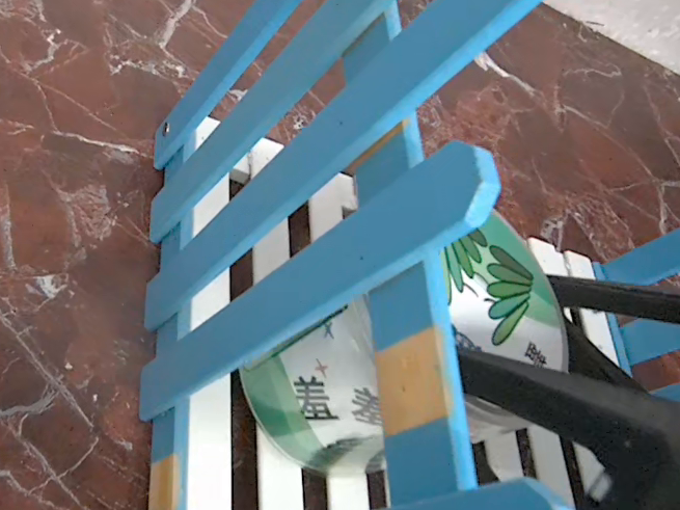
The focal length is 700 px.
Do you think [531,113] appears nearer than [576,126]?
Yes

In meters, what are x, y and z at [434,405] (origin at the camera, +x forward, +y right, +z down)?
(0.164, 0.018, 0.030)

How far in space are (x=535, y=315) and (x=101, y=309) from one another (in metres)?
0.160

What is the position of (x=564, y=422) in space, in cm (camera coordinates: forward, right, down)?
(18.9, 4.9, 3.7)

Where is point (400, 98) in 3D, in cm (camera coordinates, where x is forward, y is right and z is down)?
(18.9, 1.3, -3.7)

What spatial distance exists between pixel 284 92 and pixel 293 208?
0.140 feet

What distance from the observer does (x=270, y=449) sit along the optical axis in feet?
0.924

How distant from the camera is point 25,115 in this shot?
0.289 meters

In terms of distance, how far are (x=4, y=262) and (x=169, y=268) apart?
67 millimetres

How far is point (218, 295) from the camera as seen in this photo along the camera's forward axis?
294 mm

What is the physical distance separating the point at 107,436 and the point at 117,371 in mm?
25

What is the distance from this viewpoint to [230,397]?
29.3cm

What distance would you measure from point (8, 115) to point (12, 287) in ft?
0.259

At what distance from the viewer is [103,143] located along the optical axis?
311 mm

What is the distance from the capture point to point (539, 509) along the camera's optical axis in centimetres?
13.3

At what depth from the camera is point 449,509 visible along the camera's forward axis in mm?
146

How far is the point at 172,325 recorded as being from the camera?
276 mm

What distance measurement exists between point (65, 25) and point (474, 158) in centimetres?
24.4

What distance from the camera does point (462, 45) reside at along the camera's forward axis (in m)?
0.177
